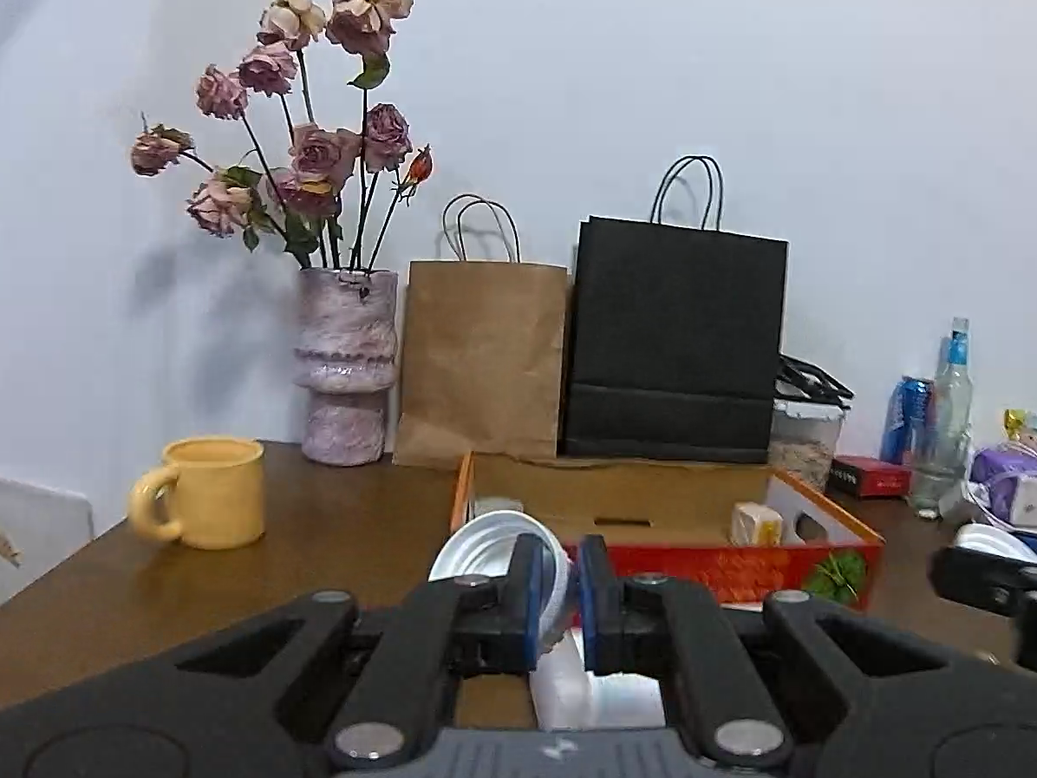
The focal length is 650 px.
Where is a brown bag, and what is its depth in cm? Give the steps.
Pixel: (485, 327)
Opposite edges: (404, 327), (562, 340)
Size in pixels = √((562 − 404)² + (340 − 327)²) = 159 px
Real size ≈ 20.6 cm
Depth = focal length × real size ÷ size in pixels = 650 × 20.6 ÷ 159 = 84.2 cm
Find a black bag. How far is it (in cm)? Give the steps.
Pixel: (674, 311)
Opposite edges: (573, 301), (781, 318)
Size in pixels = √((781 − 573)² + (318 − 301)²) = 209 px
Real size ≈ 25.6 cm
Depth = focal length × real size ÷ size in pixels = 650 × 25.6 ÷ 209 = 79.6 cm
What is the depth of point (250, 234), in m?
0.67
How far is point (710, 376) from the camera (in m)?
0.77
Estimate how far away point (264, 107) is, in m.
0.79
